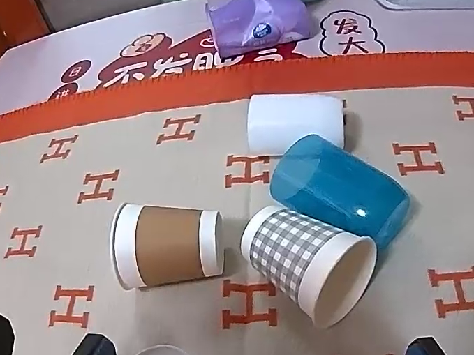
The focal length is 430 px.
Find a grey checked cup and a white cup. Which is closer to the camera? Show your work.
Grey checked cup: at (302, 259), depth ≈ 30.1 cm
White cup: at (295, 122), depth ≈ 40.7 cm
Comparison: 30.1 < 40.7
Answer: grey checked cup
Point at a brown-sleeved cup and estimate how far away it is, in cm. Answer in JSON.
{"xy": [168, 245], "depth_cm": 34.0}
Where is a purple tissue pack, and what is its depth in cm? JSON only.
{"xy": [259, 24], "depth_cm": 55.2}
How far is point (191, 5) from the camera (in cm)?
73.4
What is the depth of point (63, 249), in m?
0.430
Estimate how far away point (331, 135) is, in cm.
40.2
